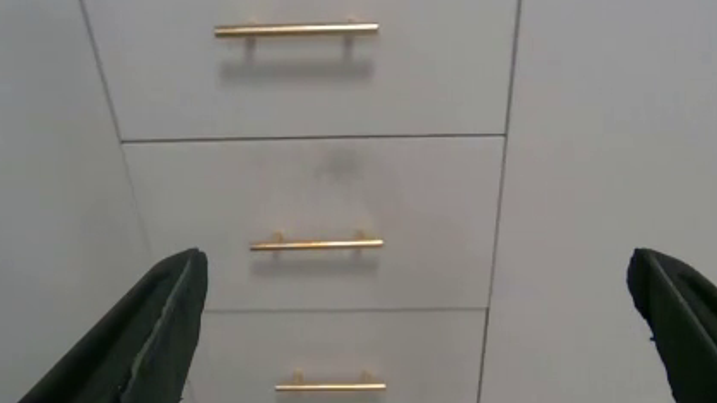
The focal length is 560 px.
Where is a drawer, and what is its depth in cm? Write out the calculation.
Position in the image: (410, 79)
Endpoints: (100, 54), (510, 54)
Apparent size = 510 - 100 = 410 px
Physical size ≈ 38.7 cm
Depth = focal length × physical size / apparent size = 560 × 38.7 / 410 = 52.9 cm
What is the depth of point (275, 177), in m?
0.60
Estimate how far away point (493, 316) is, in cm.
70.4
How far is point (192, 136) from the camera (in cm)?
57.3
